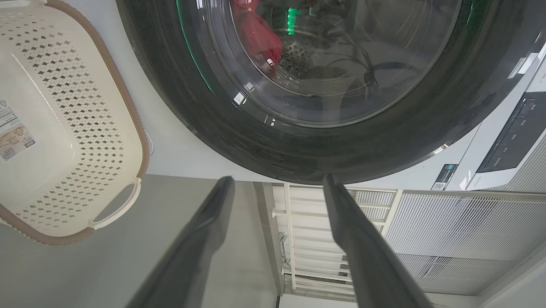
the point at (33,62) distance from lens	0.34 m.
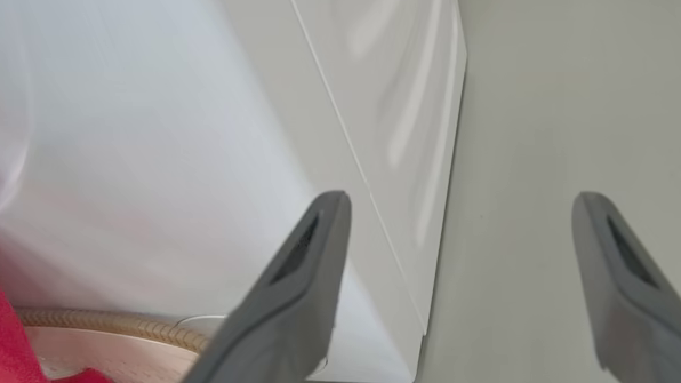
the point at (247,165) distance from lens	0.27 m.
